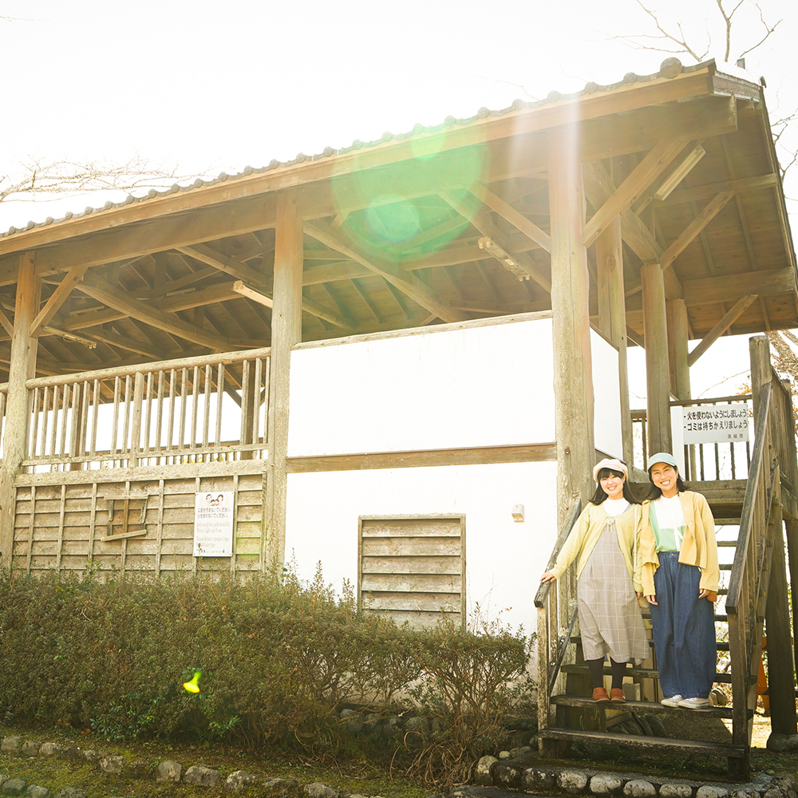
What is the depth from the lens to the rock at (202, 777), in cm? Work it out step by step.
Edges: (183, 774), (221, 780)
Physical size across the view ≈ 27.9 cm
Size in the image = √((221 − 183)² + (780 − 774)²) = 38 px
Focal length ≈ 910 px
Depth = focal length × physical size ÷ size in the image = 910 × 27.9 ÷ 38 = 668.1 cm
